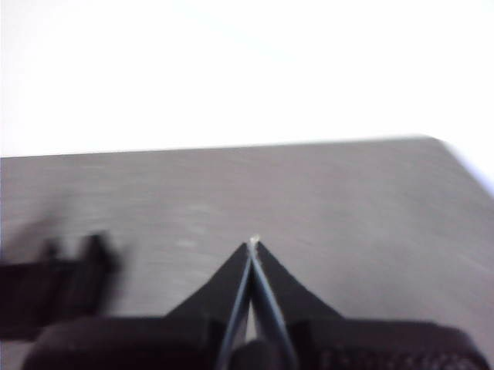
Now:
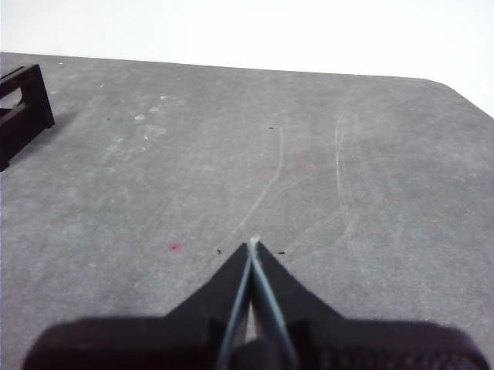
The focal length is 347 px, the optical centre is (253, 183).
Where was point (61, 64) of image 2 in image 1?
[85, 165]
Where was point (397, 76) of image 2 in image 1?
[392, 135]
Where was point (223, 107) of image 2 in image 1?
[245, 210]
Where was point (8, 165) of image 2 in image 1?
hidden
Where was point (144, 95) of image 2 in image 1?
[173, 203]
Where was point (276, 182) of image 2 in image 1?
hidden
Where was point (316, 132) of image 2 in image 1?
[331, 236]
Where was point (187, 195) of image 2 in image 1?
hidden
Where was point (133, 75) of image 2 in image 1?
[155, 174]
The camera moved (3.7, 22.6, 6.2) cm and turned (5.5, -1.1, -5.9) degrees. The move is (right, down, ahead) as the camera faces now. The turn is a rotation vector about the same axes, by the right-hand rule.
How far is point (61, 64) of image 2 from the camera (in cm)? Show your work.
In image 1: (85, 165)
Lens distortion: small
With the camera's turn undone = (85, 165) rotated by (-5.5, 1.1, 5.9) degrees = (95, 182)
Parallax in y = 182 − 64 = 118 px
Pixels from centre = 182 − 183 = -1 px
Depth = (focal length × move down − pixels from centre × move ahead) ÷ parallax = (347 × 22.6 − (-1) × 6.2) ÷ 118 = (7842.2 − (-6.2)) ÷ 118 = 7848.4 ÷ 118 = 66.5 cm
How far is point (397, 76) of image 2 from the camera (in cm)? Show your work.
In image 1: (392, 135)
Lens distortion: small
With the camera's turn undone = (392, 135) rotated by (-5.5, 1.1, 5.9) degrees = (401, 183)
Parallax in y = 183 − 76 = 107 px
Pixels from centre = 183 − 183 = 0 px
Depth = (focal length × move down − pixels from centre × move ahead) ÷ parallax = (347 × 22.6 − 0 × 6.2) ÷ 107 = (7842.2 − 0) ÷ 107 = 7842.2 ÷ 107 = 73.3 cm
